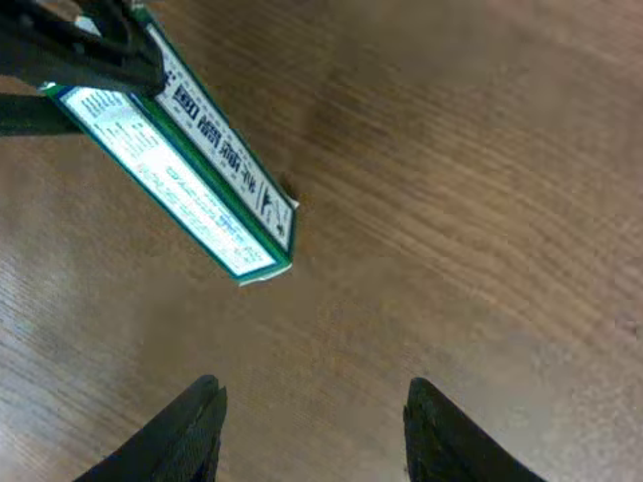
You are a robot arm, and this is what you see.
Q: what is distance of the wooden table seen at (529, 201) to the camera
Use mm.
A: 178 mm
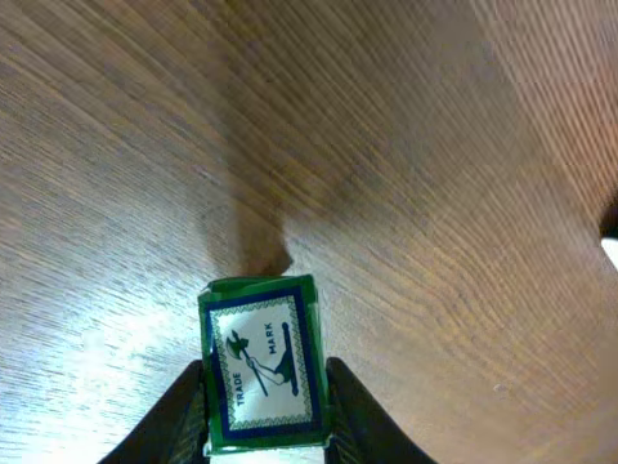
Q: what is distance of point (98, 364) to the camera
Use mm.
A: 172 mm
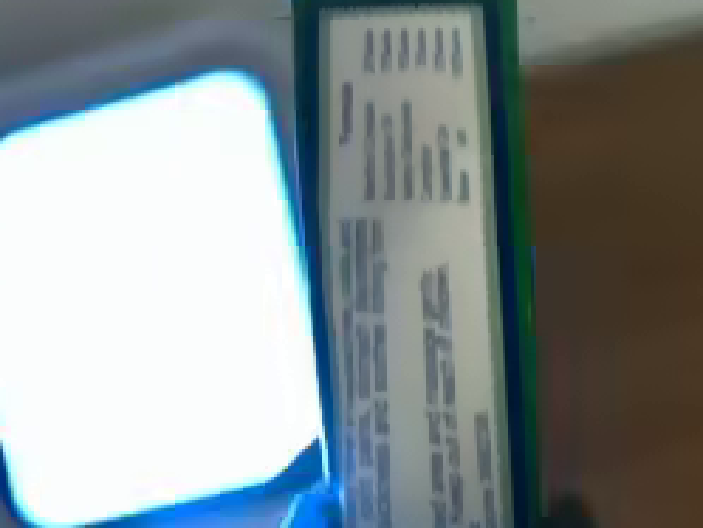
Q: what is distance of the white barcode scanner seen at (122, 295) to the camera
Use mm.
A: 181 mm
